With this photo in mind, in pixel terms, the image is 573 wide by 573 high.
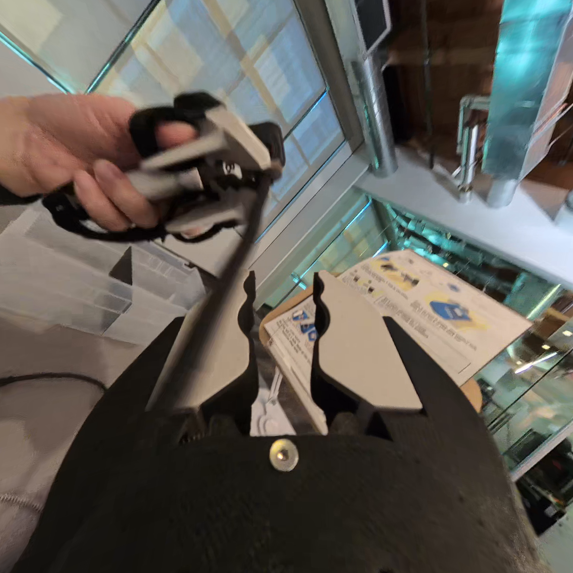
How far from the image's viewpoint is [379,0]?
182.6cm

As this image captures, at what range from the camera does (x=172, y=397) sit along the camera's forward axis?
0.066m

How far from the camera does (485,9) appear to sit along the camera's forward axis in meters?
1.899

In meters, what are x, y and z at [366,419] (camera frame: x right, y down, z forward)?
(0.021, 0.035, 0.064)

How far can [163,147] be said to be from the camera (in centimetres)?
14.3

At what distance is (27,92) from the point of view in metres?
1.759

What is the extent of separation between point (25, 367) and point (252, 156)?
34.4 centimetres

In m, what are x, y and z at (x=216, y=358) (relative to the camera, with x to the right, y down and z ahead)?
(-0.022, 0.023, 0.077)

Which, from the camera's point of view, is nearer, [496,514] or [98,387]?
[496,514]

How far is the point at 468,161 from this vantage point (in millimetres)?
2198

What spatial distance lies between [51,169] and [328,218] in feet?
12.566

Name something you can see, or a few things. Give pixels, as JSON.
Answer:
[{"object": "cable", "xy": [231, 275]}]

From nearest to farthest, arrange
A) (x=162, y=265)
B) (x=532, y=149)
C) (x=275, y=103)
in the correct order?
(x=162, y=265), (x=532, y=149), (x=275, y=103)

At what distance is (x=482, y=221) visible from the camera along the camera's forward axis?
248.8cm

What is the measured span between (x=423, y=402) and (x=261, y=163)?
0.113 metres

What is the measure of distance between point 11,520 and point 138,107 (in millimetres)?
2882

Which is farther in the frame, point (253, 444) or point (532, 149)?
point (532, 149)

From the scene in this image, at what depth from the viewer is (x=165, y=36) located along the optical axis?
2002 millimetres
